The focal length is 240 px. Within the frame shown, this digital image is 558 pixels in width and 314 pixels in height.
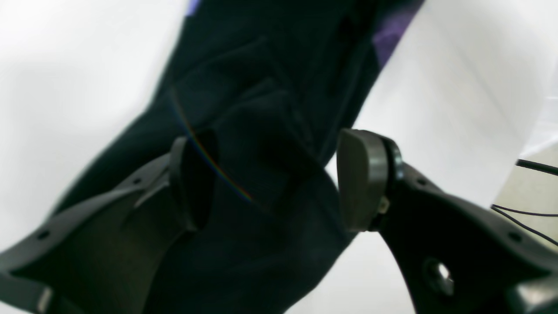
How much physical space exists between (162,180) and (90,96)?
113 millimetres

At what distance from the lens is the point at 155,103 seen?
14.1 cm

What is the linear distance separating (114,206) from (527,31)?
0.969 ft

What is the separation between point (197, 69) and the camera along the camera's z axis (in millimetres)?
137

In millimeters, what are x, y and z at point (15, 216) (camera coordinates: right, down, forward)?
(-184, 39, 158)

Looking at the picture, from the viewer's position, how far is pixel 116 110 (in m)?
0.151

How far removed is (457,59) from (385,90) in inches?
2.48

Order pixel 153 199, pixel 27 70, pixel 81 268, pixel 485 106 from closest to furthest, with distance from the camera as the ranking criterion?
pixel 81 268 < pixel 153 199 < pixel 27 70 < pixel 485 106

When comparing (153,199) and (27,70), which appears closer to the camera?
(153,199)

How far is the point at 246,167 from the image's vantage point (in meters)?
0.147

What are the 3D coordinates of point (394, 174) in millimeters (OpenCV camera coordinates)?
(37, 5, 80)

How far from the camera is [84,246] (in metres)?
0.055

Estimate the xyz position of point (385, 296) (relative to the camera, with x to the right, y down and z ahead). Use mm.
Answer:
(99, 132, 228)

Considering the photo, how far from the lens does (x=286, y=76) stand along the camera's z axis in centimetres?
13.8

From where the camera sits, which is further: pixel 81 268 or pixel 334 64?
pixel 334 64

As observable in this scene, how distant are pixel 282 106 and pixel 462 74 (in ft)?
0.504

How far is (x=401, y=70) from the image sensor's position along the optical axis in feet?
0.575

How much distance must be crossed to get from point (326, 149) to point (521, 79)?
0.619 ft

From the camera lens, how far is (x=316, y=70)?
149 mm

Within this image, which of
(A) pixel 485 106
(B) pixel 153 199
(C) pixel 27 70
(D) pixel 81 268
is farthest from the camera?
(A) pixel 485 106

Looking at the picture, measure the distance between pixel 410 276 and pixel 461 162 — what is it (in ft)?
0.574

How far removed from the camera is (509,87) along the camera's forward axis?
7.71 inches

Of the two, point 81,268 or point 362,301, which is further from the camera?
point 362,301
